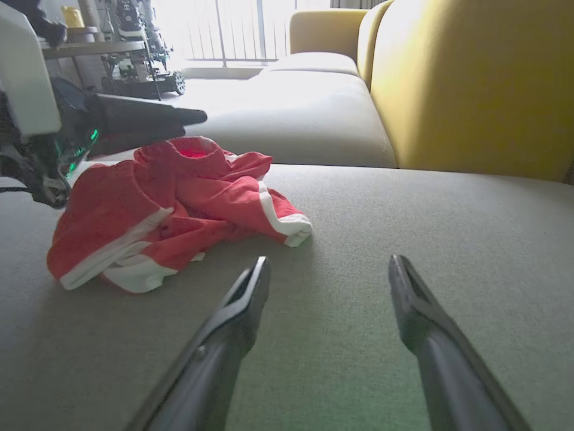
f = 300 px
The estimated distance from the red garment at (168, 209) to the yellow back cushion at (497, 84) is fifty-four centimetres.
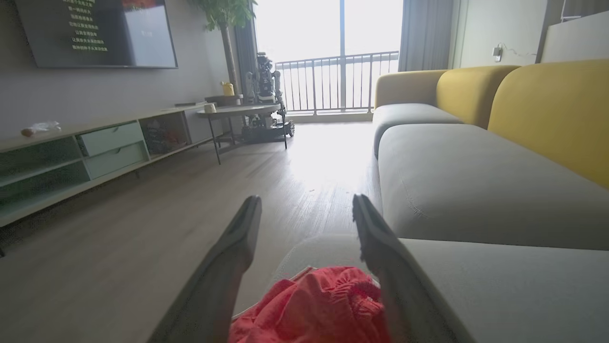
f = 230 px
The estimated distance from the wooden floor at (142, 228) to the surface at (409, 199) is one hundred thirty-two centimetres.
